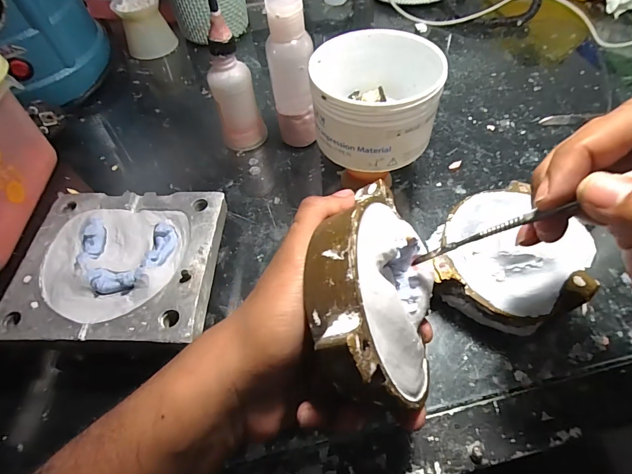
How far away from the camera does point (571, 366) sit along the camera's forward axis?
233 millimetres

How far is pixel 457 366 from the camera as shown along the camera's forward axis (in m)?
0.23

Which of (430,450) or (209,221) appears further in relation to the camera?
(209,221)

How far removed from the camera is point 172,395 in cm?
15.0

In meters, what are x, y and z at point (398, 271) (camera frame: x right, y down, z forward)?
(0.046, 0.019, 0.199)

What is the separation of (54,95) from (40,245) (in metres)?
0.20

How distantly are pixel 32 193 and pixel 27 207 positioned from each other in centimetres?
1.4

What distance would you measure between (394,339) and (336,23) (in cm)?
46.8

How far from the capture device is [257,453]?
0.707 feet

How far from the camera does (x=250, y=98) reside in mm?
325

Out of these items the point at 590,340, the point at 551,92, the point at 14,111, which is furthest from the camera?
the point at 551,92

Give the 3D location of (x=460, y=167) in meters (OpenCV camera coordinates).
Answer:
(0.132, -0.063, 0.329)

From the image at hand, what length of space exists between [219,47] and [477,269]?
257mm

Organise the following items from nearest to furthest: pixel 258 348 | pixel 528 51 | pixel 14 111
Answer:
pixel 258 348
pixel 14 111
pixel 528 51

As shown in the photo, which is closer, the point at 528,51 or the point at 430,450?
the point at 430,450

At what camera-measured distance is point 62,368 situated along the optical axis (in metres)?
0.28

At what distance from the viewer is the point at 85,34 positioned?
41.9cm

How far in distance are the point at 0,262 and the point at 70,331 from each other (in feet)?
0.39

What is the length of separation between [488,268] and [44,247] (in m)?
0.31

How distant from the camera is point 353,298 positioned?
0.14 meters

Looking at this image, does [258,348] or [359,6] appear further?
[359,6]

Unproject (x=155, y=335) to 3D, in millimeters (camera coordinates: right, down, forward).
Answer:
(-93, 57, 214)

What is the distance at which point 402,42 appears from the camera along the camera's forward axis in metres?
0.27
